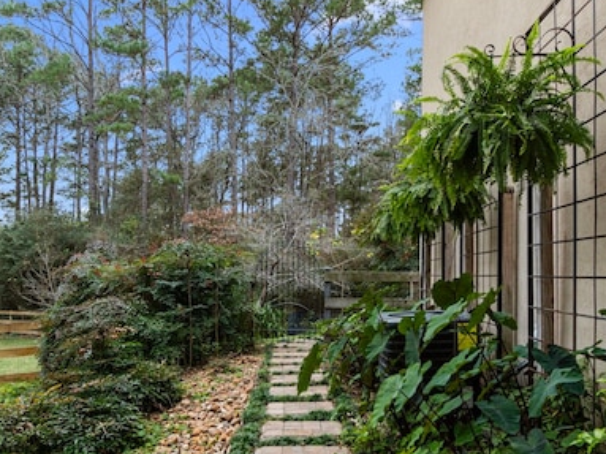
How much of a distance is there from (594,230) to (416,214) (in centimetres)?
116

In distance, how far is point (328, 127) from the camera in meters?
10.7

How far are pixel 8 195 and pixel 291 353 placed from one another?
15493 mm

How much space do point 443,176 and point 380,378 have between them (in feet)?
4.20

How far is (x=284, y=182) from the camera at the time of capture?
426 inches

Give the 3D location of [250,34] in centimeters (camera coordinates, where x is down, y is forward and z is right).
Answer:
(-484, 1223, -134)

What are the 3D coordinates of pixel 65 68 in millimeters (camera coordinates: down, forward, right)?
(-4282, 12989, -6509)

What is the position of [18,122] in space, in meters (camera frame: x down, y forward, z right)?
(-3.56, 16.20, -9.85)

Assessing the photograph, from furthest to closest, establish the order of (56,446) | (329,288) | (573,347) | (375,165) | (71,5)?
(71,5)
(375,165)
(329,288)
(56,446)
(573,347)

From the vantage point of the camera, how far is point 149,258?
221 inches

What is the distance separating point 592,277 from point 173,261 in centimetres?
434

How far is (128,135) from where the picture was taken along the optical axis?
14.5 metres

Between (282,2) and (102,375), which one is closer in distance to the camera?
(102,375)

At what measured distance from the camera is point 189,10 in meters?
12.4

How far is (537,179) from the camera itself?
6.40 ft

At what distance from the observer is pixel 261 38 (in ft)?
39.5

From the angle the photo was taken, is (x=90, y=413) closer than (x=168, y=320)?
Yes

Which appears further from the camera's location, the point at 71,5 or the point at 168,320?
the point at 71,5

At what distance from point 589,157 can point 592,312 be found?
2.32ft

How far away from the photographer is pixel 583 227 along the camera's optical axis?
2.27 meters

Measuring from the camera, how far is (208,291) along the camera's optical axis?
17.7 feet

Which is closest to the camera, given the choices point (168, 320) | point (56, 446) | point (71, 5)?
point (56, 446)

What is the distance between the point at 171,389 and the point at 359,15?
1037 centimetres
